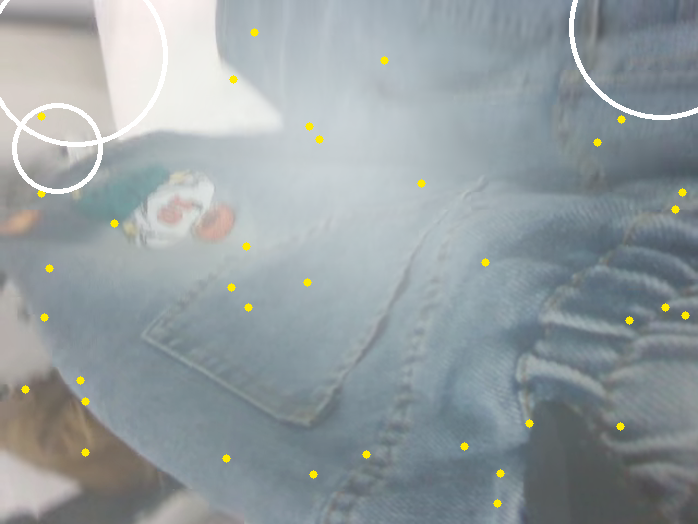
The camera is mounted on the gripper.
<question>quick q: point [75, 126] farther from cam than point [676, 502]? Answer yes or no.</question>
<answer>yes</answer>
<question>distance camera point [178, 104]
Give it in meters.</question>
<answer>about 0.682 metres</answer>
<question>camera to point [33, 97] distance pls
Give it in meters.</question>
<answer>about 0.887 metres</answer>
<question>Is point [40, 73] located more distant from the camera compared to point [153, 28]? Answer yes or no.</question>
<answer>yes</answer>
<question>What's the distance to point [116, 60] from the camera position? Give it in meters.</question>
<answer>about 0.856 metres</answer>
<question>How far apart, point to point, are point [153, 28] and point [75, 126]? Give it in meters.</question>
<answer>about 0.306 metres</answer>
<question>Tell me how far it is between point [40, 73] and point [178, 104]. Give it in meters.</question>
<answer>about 0.320 metres</answer>
